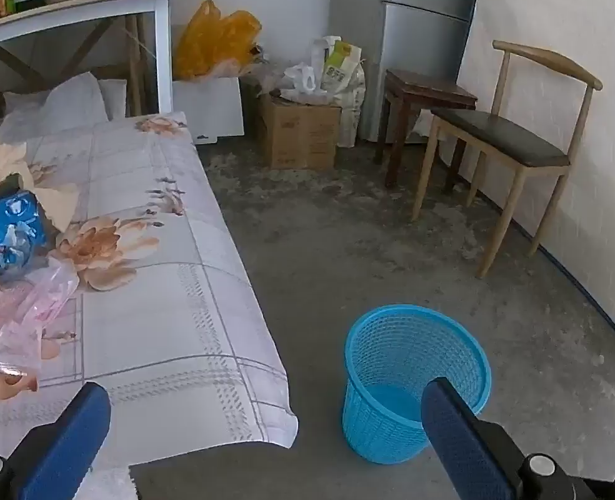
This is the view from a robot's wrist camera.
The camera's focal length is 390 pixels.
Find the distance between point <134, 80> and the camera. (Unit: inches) 53.8in
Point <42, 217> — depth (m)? 0.285m
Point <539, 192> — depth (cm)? 130.3cm
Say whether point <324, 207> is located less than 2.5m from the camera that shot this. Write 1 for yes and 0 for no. 1
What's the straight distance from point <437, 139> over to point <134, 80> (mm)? 1185mm
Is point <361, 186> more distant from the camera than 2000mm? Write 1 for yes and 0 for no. 0
